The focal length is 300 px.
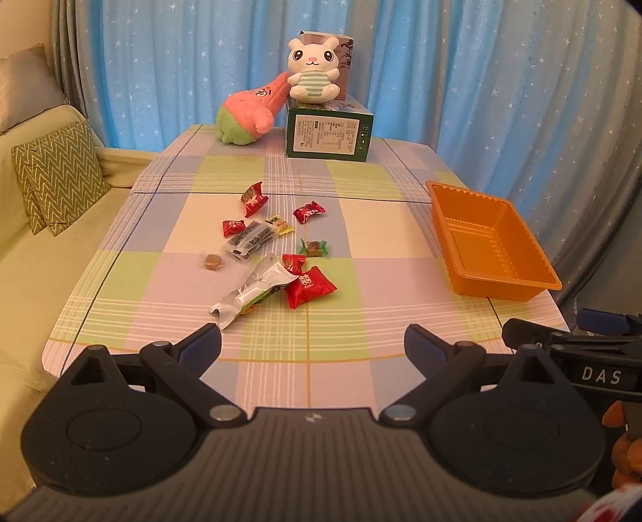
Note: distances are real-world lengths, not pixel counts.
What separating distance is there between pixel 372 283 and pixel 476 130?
84.9 cm

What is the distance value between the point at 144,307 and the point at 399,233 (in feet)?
1.411

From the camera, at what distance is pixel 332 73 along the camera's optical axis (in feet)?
2.040

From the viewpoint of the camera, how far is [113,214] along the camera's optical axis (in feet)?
3.288

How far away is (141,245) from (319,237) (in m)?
0.294

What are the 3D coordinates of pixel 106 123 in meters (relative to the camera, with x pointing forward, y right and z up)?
(1.127, -1.028, 0.648)

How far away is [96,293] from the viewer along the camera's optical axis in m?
0.345

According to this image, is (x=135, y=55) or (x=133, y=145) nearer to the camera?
(x=135, y=55)

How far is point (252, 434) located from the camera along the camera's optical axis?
2.08 inches

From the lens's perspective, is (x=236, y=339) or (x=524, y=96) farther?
(x=524, y=96)

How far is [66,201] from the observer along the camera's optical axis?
2.917 ft

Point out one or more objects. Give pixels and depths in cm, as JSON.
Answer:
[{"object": "silver pouch", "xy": [253, 291], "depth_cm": 35.5}, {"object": "white plush rabbit", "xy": [312, 68], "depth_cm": 60.8}, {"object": "dark stick pack", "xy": [250, 239], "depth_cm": 43.3}, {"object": "pink plush", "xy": [250, 112], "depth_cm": 67.7}, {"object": "green-wrapped candy", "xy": [313, 248], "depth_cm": 44.8}, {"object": "big red packet", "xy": [308, 285], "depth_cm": 37.5}]

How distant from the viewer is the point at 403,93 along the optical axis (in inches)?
35.97

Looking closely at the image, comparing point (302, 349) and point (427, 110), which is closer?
point (302, 349)

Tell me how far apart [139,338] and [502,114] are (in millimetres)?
1150

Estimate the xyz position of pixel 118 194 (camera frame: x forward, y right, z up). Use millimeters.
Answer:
(1107, -857, 260)

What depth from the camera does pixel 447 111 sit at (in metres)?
0.881

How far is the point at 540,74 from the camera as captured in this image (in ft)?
2.215
